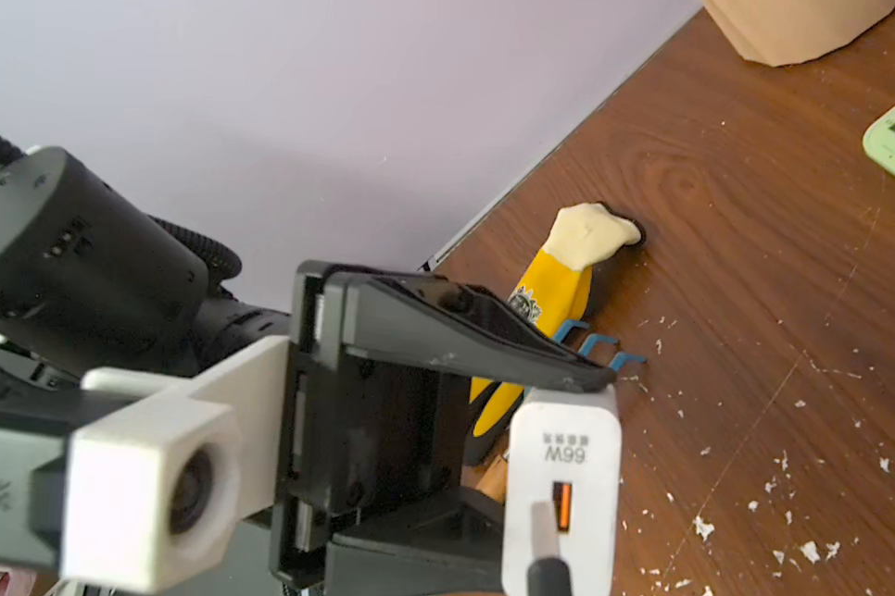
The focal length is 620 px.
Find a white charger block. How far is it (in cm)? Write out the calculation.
Position in the image: (568, 465)
Edge pixels: (507, 494), (618, 500)
Size in the image = √((618 − 507)² + (500 − 494)²) = 111 px
Real size ≈ 2.9 cm
Distance = focal length × real size ÷ size in the image = 620 × 2.9 ÷ 111 = 16.2 cm
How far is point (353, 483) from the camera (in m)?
0.205
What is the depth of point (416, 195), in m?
0.748
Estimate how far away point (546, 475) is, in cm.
16.3
